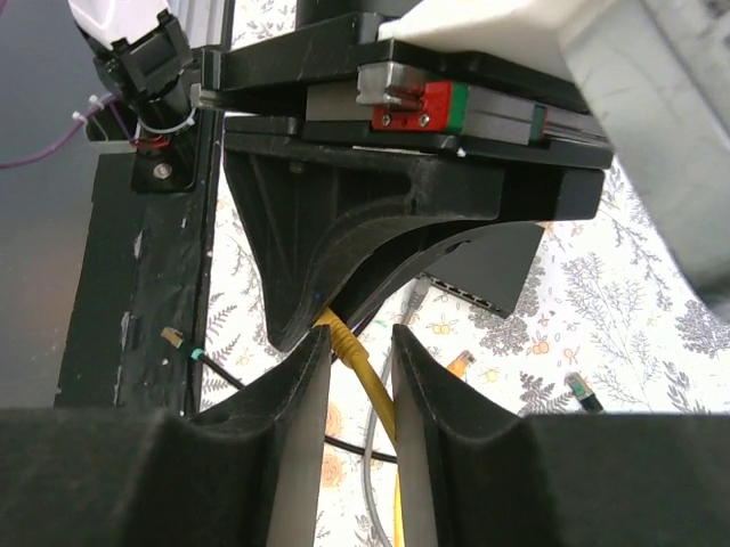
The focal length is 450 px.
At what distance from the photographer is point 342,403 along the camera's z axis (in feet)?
1.335

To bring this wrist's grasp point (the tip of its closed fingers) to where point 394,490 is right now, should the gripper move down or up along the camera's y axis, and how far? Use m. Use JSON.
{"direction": "down", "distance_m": 0.162}

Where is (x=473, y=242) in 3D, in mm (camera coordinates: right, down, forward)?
(107, -36, 443)

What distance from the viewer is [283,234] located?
0.467ft

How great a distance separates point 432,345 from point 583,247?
197 mm

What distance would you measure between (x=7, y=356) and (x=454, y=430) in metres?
0.502

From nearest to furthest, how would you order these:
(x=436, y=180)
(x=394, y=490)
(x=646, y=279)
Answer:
(x=436, y=180) < (x=394, y=490) < (x=646, y=279)

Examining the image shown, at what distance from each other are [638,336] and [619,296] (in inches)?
1.68

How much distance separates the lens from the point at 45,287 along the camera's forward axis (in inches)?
17.58

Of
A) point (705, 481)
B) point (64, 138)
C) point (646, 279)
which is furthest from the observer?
point (64, 138)

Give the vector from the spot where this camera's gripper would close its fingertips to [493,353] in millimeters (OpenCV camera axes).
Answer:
(123, 53, 277)

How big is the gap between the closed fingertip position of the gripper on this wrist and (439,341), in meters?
0.294

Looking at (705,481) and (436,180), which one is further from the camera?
(436,180)

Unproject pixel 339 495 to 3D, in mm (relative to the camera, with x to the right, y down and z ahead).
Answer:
(-22, 184, 378)

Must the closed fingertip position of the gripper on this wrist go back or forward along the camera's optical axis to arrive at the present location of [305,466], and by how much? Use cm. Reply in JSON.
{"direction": "back", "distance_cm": 6.1}

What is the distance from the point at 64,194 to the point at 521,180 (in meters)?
0.535

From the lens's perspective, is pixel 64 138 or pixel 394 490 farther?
pixel 64 138

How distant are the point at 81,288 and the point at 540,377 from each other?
457 millimetres

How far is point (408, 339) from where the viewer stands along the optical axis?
0.127 m

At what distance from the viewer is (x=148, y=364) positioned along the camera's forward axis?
417mm

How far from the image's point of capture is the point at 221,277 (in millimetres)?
452

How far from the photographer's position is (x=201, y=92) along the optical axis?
0.427ft

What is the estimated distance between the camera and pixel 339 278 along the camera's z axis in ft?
0.440

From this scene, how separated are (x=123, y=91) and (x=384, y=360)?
35.9 cm

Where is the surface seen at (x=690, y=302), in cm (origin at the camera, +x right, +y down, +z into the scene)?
(33.0, 2.4, 45.0)

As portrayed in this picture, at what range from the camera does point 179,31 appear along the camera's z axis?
1.348 ft

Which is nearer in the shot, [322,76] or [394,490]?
[322,76]
